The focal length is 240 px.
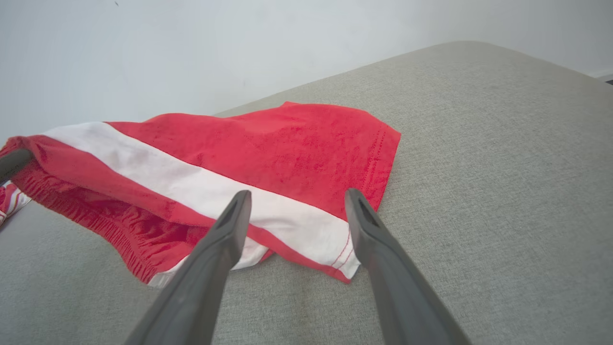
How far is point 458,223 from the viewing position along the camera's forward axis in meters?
0.172

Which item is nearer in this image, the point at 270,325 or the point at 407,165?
the point at 270,325

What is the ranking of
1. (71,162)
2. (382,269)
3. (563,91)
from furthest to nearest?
1. (563,91)
2. (71,162)
3. (382,269)

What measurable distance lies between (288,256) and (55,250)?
311 millimetres

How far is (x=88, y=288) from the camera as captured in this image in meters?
0.222

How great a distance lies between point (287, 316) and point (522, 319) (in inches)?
5.64

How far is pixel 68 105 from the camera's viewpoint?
2.007 feet

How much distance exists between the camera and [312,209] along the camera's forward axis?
0.613 ft

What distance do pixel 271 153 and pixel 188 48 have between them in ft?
1.727

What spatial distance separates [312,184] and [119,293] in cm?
20.7

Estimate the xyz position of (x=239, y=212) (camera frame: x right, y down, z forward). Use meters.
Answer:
(-0.028, 0.009, 0.096)

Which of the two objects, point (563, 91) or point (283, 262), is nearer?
point (283, 262)

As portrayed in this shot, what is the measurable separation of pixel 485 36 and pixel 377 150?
625mm

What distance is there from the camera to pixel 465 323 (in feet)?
0.440

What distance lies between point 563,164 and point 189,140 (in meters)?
0.322

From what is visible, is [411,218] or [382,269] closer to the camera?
[382,269]

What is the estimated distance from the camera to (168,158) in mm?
208

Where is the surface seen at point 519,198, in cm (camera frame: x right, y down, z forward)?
(15.8, 0.6, 17.2)

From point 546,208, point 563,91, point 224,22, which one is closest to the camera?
point 546,208

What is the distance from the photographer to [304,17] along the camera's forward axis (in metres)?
0.526

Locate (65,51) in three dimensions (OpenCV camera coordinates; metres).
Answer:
(-0.595, -0.339, 0.531)

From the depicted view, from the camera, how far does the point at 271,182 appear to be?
7.96 inches

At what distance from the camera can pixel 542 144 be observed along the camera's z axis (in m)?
0.196
